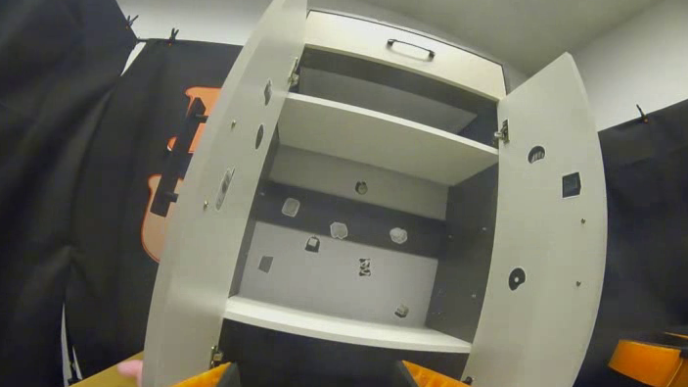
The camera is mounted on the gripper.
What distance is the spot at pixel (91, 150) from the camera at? ~0.764 metres
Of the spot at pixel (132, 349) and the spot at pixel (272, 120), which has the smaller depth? The spot at pixel (272, 120)
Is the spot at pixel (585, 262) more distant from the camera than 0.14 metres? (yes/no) Yes
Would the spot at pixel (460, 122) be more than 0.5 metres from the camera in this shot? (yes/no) Yes
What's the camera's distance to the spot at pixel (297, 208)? ~0.781 metres
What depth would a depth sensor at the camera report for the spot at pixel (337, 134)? ~0.695 metres
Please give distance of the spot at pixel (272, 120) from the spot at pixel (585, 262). ~0.526 metres
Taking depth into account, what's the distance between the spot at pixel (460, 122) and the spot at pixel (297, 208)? ~0.509 metres
